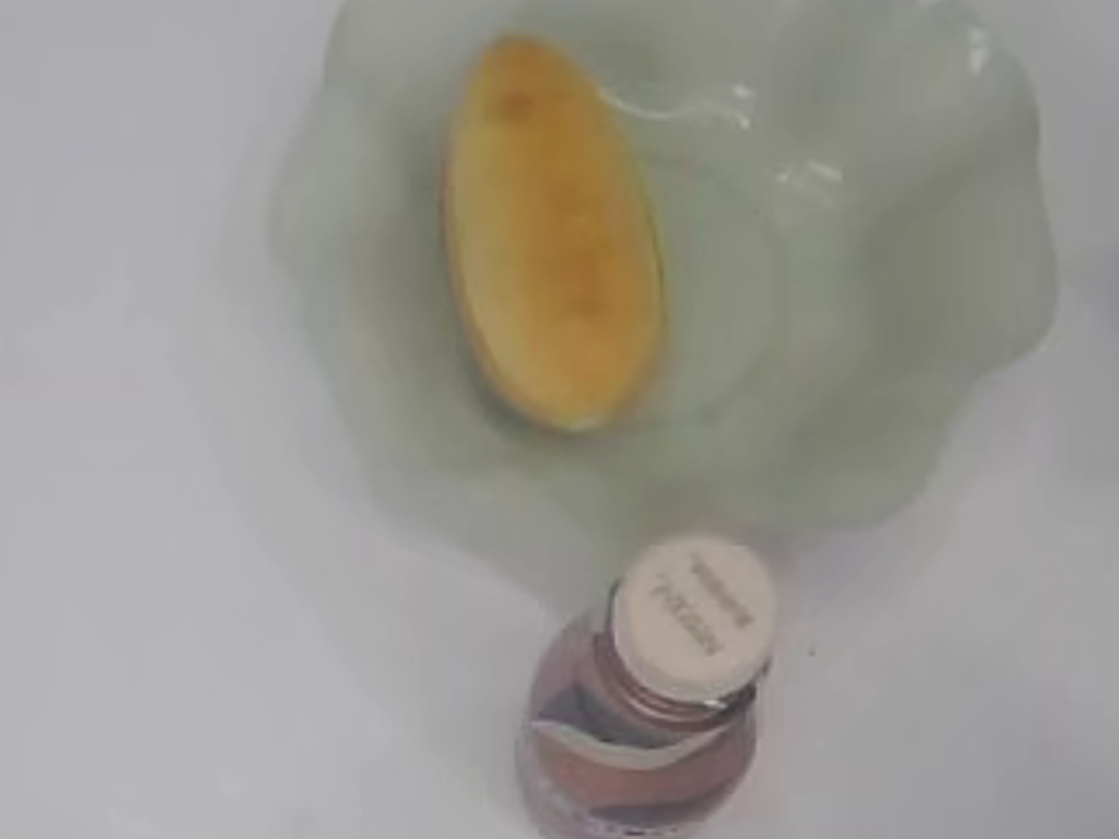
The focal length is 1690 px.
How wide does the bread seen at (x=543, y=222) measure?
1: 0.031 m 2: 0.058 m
2

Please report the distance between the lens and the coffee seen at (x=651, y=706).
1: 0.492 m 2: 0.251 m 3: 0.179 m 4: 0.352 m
4

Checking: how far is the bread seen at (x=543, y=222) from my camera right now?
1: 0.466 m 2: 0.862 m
1

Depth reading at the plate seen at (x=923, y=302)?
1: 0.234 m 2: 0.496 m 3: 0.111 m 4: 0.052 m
2

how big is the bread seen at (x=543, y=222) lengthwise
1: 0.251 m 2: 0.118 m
2

